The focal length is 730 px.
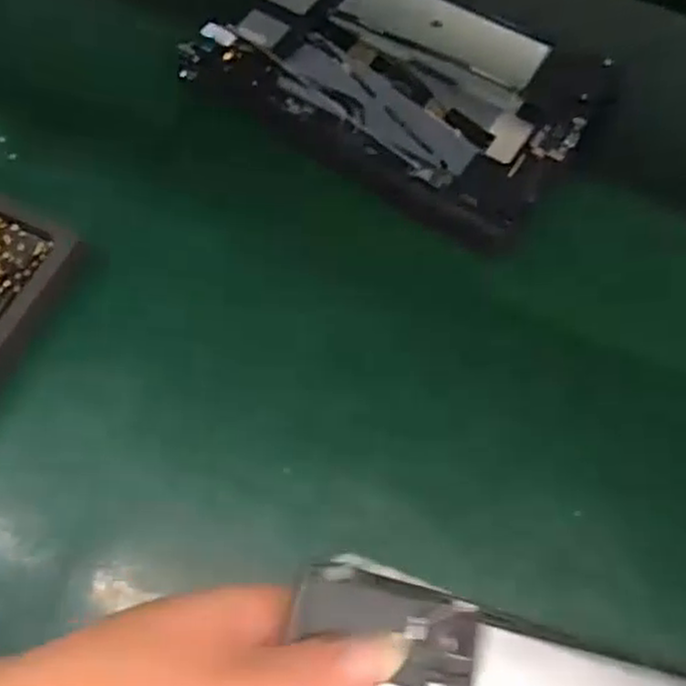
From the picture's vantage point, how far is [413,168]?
43.6 centimetres

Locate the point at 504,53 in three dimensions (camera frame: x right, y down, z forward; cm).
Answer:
(9.9, -18.2, 48.3)

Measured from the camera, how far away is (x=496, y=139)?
45.2cm

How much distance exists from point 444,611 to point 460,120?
0.31 meters

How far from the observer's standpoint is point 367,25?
1.607 ft

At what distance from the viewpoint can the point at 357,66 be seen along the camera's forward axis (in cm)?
46.9

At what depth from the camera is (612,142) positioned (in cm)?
75.1

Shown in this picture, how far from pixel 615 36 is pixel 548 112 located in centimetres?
32.7

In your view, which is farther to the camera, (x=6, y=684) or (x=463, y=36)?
(x=463, y=36)

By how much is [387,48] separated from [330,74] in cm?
4.4

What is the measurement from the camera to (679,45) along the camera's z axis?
69.3cm

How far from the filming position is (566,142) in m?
0.45

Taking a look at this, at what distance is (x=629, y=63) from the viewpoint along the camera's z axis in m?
0.72

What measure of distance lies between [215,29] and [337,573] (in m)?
0.37

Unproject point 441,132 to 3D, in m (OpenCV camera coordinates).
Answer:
(0.057, -0.125, 0.453)

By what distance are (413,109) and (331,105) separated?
0.164ft

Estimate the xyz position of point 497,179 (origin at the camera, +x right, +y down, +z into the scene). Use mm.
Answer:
(87, -94, 436)

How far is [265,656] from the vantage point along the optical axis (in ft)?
0.72

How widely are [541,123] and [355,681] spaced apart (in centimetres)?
35.5

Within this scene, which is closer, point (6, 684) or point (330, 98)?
point (6, 684)
